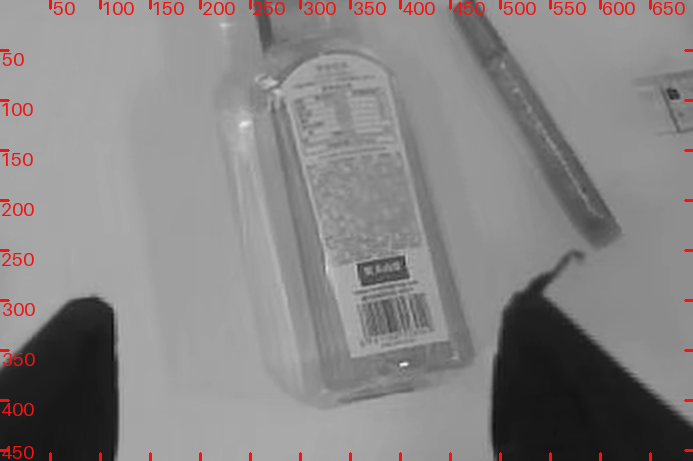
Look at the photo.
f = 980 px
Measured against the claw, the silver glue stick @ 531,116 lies right.
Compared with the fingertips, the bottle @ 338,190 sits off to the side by 15 millimetres to the right.
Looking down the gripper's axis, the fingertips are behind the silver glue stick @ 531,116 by 317 millimetres.
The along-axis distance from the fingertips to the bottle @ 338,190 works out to 232 millimetres.
